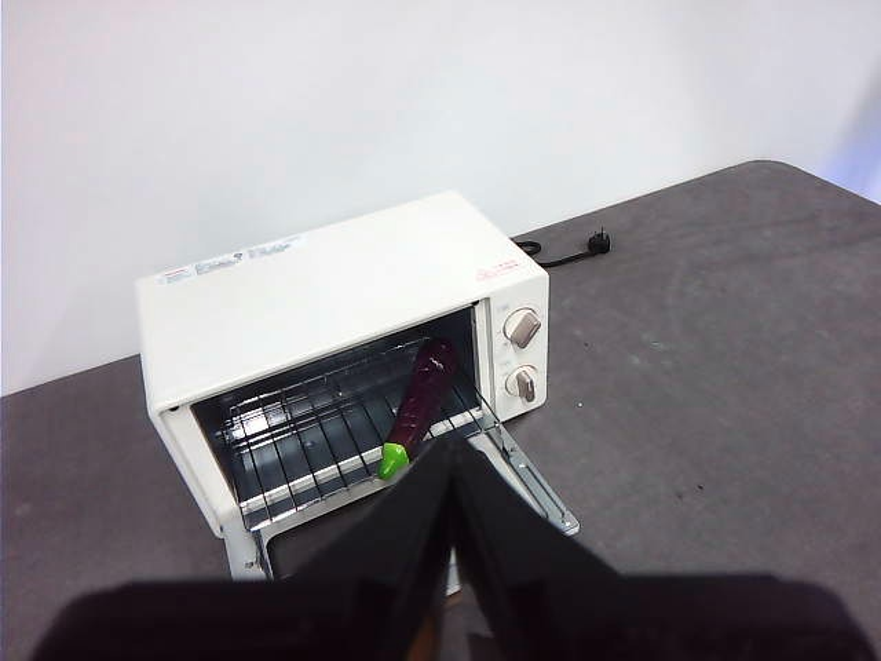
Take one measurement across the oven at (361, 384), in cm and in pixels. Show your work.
True size ≈ 36.9 cm
Edges: (148, 413), (547, 360)
Size in the image = √((547 - 148)² + (413 - 360)²) = 403 px
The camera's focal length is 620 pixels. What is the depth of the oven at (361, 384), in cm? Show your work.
Distance = focal length × true size / size in the image = 620 × 36.9 / 403 = 56.8 cm
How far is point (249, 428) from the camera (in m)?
0.68
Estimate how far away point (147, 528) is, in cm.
64.1
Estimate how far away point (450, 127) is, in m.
0.88
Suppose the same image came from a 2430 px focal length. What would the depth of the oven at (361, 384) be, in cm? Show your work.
Distance = focal length × true size / size in the image = 2430 × 36.9 / 403 = 222.5 cm
